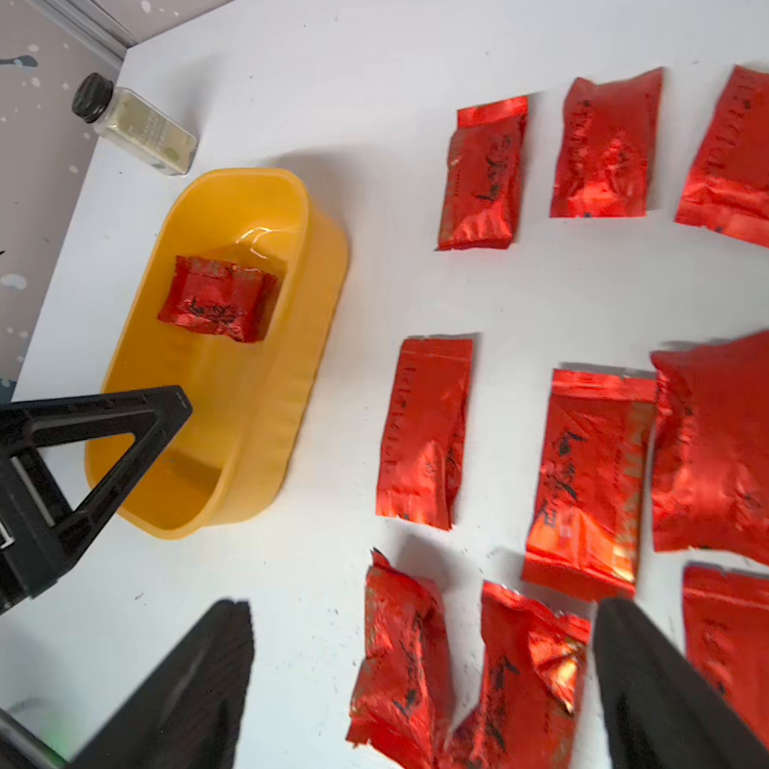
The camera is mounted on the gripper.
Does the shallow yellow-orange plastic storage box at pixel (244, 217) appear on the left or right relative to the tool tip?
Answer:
My answer: left.
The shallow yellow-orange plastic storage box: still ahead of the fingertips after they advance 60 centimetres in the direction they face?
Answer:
Nope
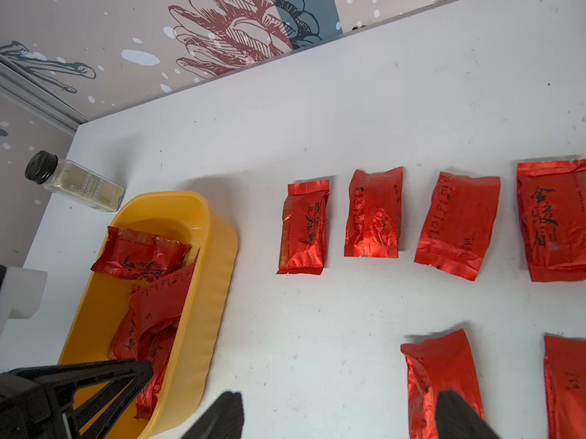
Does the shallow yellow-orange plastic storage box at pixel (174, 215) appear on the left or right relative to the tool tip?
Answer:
My answer: left.
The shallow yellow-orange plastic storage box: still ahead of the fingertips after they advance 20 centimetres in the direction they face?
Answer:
Yep
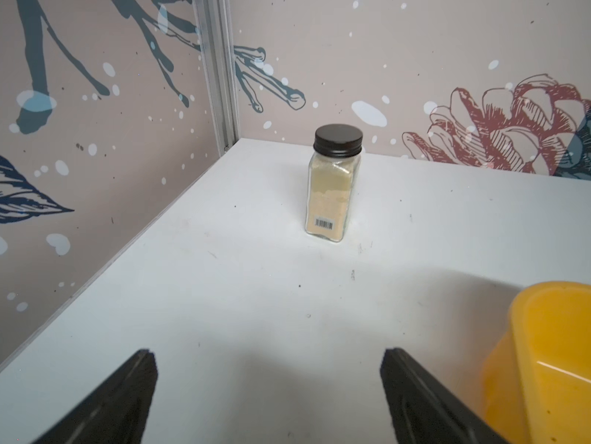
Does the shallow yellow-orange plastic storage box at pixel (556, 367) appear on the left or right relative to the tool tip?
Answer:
My answer: right.
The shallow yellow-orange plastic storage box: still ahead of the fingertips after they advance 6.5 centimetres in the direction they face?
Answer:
Nope
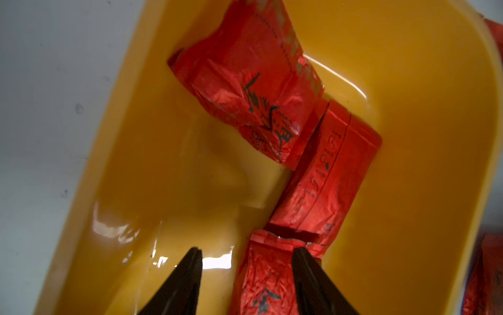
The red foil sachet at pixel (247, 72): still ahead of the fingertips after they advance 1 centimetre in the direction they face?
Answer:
Yep
